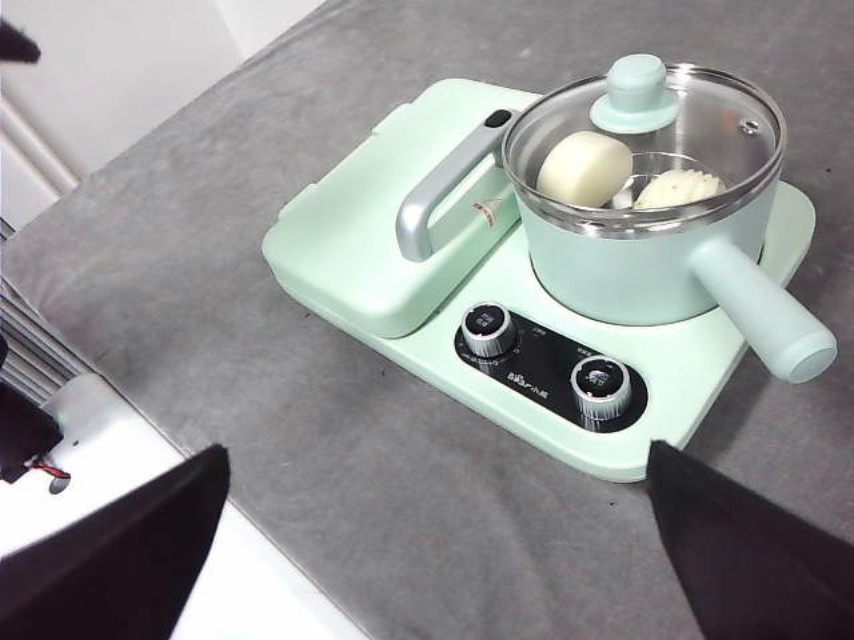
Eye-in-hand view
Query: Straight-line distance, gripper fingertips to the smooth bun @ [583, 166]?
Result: The fingertips are 12.4 inches from the smooth bun @ [583, 166].
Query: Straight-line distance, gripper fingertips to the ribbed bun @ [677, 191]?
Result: The fingertips are 11.6 inches from the ribbed bun @ [677, 191].
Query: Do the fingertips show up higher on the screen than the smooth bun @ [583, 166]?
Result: No.
